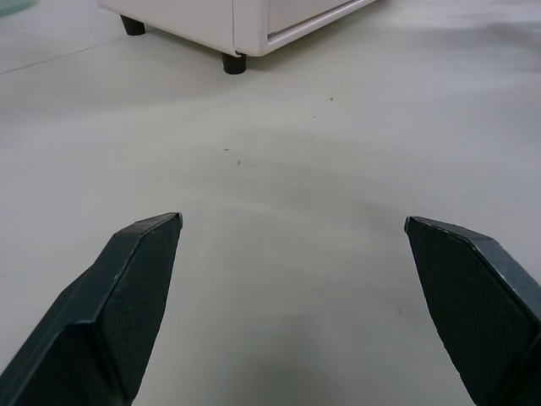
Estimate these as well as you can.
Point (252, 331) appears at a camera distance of 4 inches.
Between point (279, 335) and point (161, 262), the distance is 2 inches.
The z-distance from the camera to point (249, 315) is 4 inches.
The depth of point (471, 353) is 3 inches.
